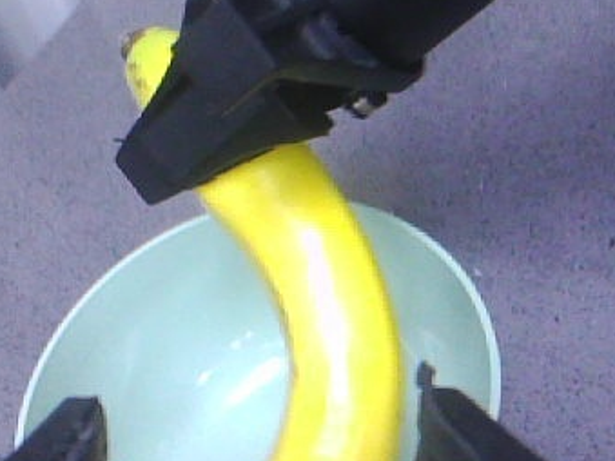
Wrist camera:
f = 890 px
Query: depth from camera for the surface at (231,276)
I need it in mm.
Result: The camera is 434 millimeters from the surface at (231,276).
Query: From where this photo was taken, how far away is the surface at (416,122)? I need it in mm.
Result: Looks like 554 millimeters.
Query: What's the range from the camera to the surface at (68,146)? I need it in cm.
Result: It's about 62.4 centimeters away.
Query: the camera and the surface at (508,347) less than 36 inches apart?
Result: yep
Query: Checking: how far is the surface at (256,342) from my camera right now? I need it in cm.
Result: 44.7 centimeters.
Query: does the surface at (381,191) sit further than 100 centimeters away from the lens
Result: nope
